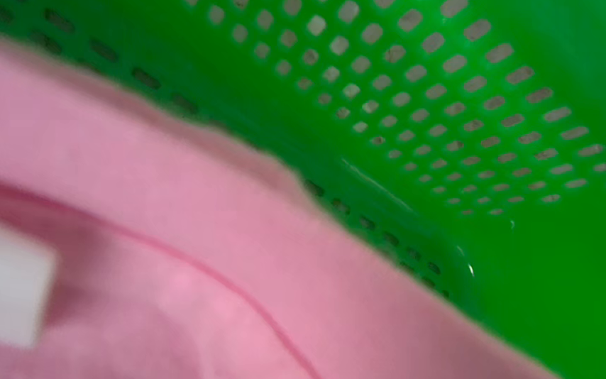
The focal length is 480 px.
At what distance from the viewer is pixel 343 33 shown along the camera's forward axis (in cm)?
14.0

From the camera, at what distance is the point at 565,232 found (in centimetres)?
15.0

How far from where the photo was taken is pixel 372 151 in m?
0.17

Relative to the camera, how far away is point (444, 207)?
0.568 ft

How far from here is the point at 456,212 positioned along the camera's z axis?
6.81 inches

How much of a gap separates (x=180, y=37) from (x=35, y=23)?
0.115 ft

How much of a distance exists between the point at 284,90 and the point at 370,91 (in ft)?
0.10

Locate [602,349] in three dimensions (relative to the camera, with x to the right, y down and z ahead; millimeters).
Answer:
(98, 48, 136)

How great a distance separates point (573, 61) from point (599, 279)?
0.230 feet

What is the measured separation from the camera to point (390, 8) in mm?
128

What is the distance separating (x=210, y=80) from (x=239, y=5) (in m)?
0.03

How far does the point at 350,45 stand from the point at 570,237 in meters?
0.09

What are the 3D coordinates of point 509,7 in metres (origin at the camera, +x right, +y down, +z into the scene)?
(0.049, -0.040, 0.112)

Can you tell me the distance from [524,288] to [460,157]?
0.06 meters

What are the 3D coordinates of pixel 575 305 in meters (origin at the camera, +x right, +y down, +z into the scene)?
(0.095, 0.037, 0.148)

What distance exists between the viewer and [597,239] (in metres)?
0.14

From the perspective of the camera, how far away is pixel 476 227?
0.17 meters

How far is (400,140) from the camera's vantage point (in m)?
0.16
